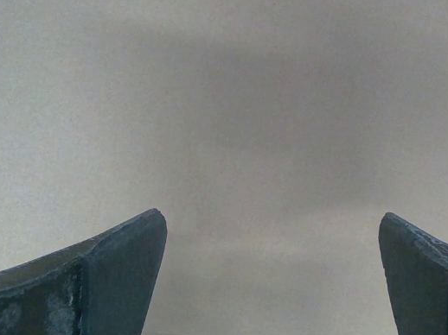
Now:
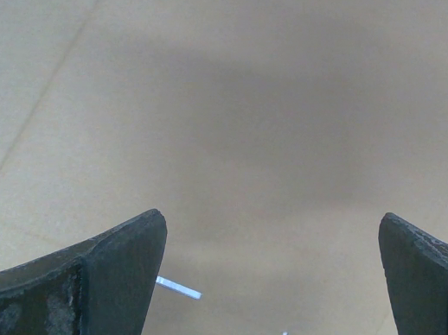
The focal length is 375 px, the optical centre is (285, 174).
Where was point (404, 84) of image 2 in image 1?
[400, 86]
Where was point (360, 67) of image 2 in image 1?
[351, 72]
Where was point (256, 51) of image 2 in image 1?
[238, 63]
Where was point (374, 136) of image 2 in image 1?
[370, 144]
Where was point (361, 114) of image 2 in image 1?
[354, 122]
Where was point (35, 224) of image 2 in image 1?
[21, 255]
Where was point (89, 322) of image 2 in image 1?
on the gripper
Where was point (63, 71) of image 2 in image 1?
[38, 98]
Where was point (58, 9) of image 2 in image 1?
[28, 35]
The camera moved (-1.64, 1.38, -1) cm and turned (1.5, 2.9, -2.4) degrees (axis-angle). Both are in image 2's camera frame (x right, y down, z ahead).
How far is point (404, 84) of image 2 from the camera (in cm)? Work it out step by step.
In image 1: (400, 86)
Lens distortion: small
Without the rotation = (400, 86) rotated by (-1.5, -2.9, 2.4) degrees = (382, 102)
Disparity in x = 382 - 404 = -22 px
Pixels from centre = 382 - 285 = 97 px
Depth = (focal length * move right - pixels from centre * move ahead) / disparity = (375 * (-1.64) - 97 * (-1)) / (-22) = (-615 - (-97)) / (-22) = -518 / (-22) = 23.5 cm
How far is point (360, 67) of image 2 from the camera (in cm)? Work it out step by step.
In image 1: (351, 72)
Lens distortion: small
Without the rotation = (351, 72) rotated by (-1.5, -2.9, 2.4) degrees = (335, 86)
Disparity in x = 335 - 360 = -25 px
Pixels from centre = 335 - 285 = 50 px
Depth = (focal length * move right - pixels from centre * move ahead) / disparity = (375 * (-1.64) - 50 * (-1)) / (-25) = (-615 - (-50)) / (-25) = -565 / (-25) = 22.6 cm
